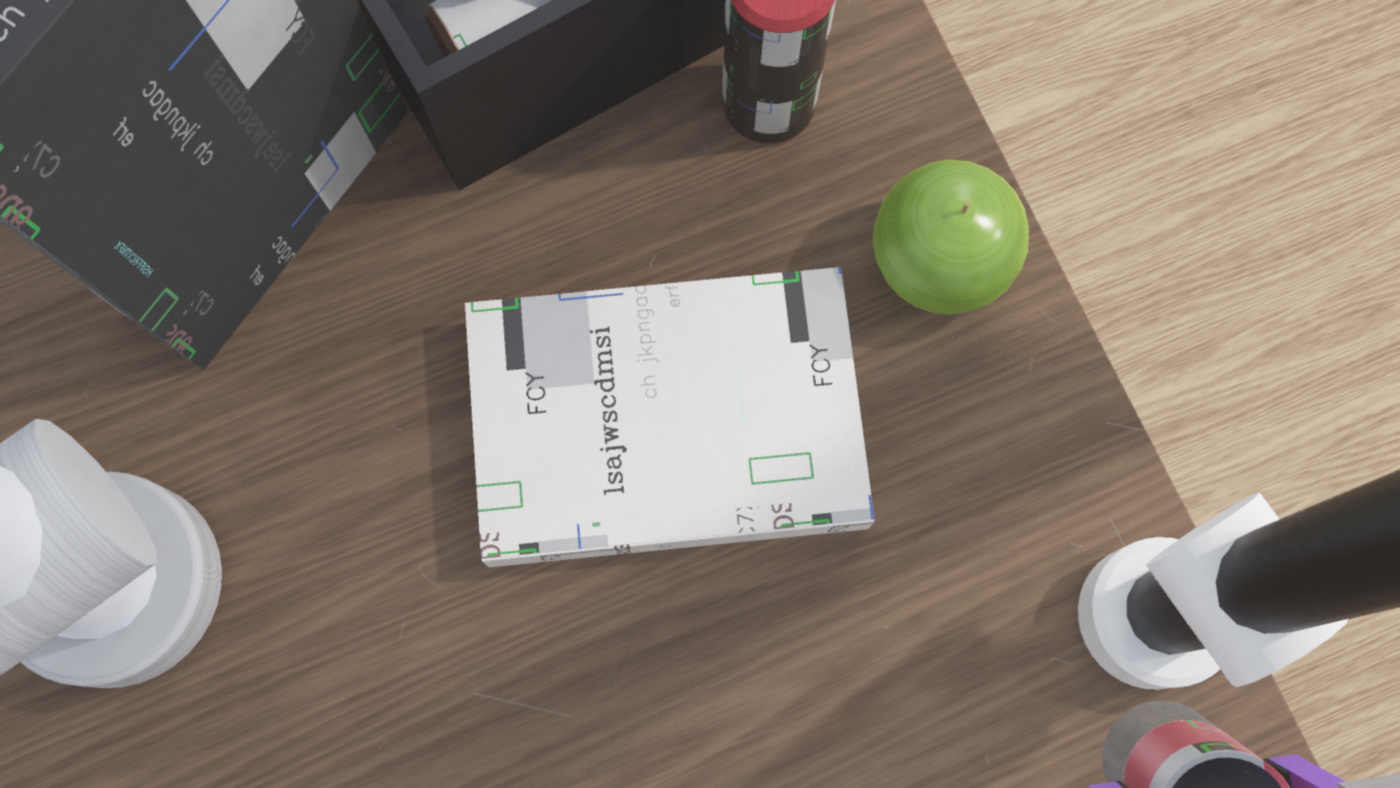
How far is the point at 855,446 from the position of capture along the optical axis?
0.716m

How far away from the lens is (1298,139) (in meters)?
1.805

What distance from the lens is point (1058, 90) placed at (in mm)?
1821

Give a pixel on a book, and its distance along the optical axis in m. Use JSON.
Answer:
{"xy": [665, 417], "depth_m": 0.720}

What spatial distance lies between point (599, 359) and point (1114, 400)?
0.276 metres

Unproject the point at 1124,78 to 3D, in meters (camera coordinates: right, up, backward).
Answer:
(0.554, 0.411, -1.825)

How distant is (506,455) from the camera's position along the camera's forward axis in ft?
2.344

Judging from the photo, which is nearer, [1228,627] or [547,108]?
[1228,627]

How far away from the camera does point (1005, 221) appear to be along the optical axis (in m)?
0.701

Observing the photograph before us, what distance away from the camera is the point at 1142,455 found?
0.742 meters

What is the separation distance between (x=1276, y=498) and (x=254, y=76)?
1.415 meters

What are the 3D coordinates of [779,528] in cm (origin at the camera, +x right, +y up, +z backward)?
(4.0, -6.8, -70.6)

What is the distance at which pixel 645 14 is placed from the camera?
715 millimetres

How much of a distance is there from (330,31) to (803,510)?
1.074ft

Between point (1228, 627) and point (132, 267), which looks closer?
point (1228, 627)

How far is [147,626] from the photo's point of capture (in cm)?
68.4

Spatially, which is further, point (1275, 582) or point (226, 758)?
point (226, 758)

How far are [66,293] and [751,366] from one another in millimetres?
376
